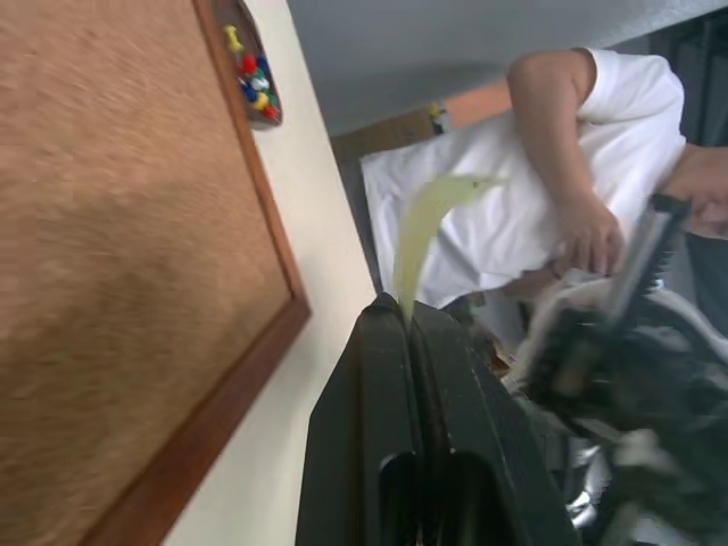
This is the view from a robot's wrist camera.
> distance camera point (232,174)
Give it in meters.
I'd estimate 0.217 meters.
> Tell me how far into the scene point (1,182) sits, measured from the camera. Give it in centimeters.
The camera is 9.7 centimeters from point (1,182).
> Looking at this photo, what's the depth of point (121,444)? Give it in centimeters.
Approximately 11.3 centimeters.
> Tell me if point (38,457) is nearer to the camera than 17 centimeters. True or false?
True
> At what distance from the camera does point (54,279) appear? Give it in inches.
I'd estimate 4.1 inches.
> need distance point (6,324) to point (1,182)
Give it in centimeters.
I get 3.2 centimeters.
